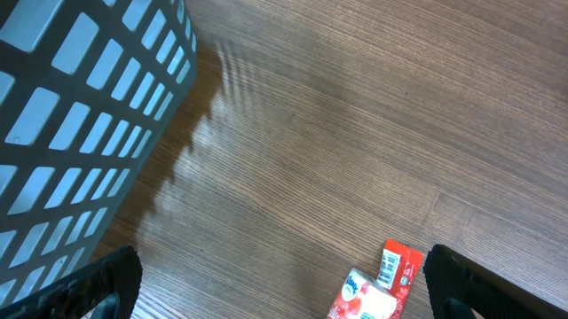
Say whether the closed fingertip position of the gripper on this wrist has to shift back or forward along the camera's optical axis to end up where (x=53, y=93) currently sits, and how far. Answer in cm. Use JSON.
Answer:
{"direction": "forward", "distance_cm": 2.9}

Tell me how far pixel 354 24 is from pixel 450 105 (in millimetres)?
129

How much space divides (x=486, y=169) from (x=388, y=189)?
101 mm

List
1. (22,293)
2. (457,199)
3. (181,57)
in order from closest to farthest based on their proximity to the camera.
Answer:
1. (22,293)
2. (181,57)
3. (457,199)

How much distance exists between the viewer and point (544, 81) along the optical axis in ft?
0.960

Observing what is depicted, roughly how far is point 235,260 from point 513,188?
0.926 feet

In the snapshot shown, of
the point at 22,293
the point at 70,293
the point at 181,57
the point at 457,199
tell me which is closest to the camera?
the point at 70,293

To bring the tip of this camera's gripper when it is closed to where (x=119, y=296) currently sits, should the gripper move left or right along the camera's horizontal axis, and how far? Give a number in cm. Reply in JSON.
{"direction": "left", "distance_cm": 4.7}

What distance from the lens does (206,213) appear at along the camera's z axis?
0.282m

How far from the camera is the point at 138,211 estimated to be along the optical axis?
28.4cm

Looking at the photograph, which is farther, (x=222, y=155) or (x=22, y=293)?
(x=222, y=155)

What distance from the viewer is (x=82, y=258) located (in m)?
0.246

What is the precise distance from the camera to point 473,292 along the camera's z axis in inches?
2.85

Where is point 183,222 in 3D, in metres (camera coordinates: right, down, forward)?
(-0.099, 0.061, 0.282)

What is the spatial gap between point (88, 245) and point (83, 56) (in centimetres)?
18.0

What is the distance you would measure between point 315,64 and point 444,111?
5.48 inches

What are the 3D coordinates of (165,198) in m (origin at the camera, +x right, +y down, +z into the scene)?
(-0.118, 0.038, 0.285)

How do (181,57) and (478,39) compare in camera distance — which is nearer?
(181,57)

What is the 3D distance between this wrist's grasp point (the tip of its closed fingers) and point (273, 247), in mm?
190

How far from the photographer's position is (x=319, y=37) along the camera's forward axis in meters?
0.300

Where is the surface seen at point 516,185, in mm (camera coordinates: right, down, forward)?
(230, 25, 282)

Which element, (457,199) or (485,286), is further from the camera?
(457,199)

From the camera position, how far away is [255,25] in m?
0.302

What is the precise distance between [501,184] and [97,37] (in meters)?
0.347

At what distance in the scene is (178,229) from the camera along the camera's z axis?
281 mm

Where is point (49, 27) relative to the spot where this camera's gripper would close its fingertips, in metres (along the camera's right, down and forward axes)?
(-0.088, -0.084, 0.013)

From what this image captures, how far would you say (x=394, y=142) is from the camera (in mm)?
288
